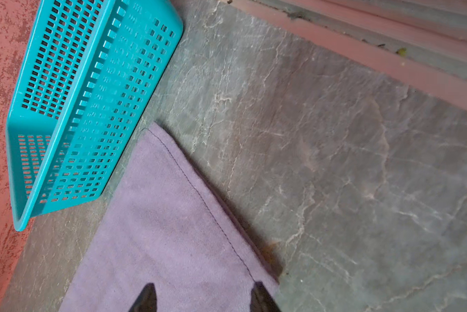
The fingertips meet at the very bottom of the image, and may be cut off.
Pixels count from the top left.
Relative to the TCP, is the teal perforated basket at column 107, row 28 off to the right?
No.
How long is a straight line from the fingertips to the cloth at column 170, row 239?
~17.5 centimetres.
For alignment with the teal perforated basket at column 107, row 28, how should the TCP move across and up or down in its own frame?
Left: 8.8 centimetres and up: 9.7 centimetres.
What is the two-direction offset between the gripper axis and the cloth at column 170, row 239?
Left: 3.5 centimetres and down: 9.9 centimetres.
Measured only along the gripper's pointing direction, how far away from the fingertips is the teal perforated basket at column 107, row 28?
~18.5 centimetres.
